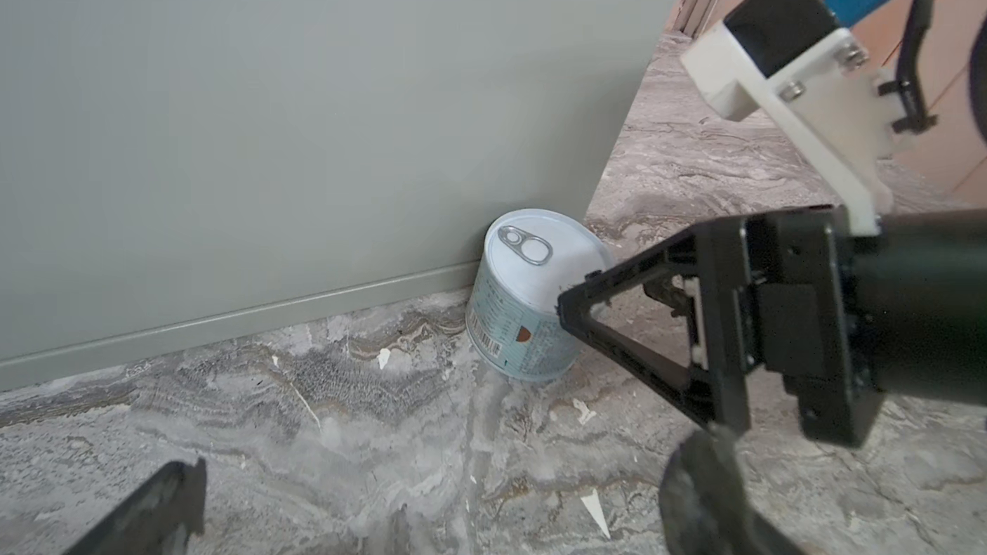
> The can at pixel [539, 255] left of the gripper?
no
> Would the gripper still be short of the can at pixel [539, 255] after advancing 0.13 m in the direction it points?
yes
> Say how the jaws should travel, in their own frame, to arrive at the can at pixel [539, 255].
right: 0.068 m / down: 0.055 m / forward: 0.169 m
